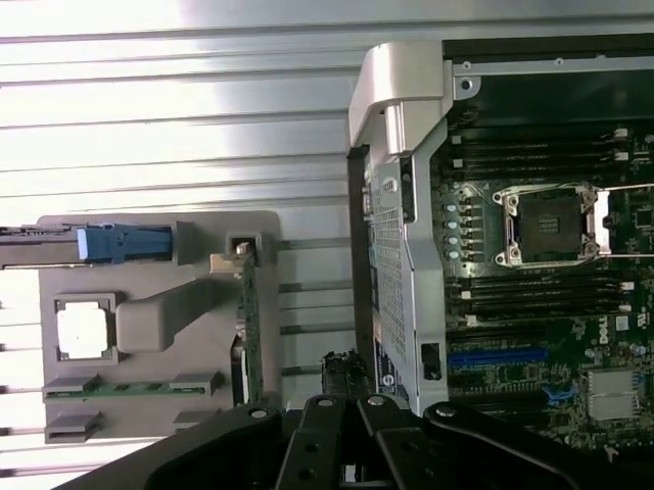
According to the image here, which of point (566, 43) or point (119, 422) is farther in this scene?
point (119, 422)

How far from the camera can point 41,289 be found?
0.364m

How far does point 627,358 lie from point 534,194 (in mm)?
178

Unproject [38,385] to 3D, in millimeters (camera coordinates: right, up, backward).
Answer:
(-270, -128, -373)

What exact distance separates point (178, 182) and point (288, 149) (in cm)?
10.7

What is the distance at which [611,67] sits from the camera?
0.212 meters

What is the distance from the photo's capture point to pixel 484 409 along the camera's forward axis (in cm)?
36.8

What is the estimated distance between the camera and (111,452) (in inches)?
14.91

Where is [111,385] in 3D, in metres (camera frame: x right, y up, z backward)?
(-0.195, -0.124, -0.363)

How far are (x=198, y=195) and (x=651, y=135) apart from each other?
1.375 ft

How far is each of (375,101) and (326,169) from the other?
16.5 centimetres

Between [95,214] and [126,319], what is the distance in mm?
181

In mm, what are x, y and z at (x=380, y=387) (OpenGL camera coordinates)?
(50, -126, -368)

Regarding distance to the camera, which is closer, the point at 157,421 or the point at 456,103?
the point at 456,103

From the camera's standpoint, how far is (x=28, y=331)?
0.372 metres

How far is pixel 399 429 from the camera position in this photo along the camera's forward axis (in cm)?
9.2

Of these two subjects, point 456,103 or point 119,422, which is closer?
point 456,103

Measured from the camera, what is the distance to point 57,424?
35.0 centimetres

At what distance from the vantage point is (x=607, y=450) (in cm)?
37.2

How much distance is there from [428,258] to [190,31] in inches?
12.28

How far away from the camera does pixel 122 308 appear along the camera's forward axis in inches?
9.07
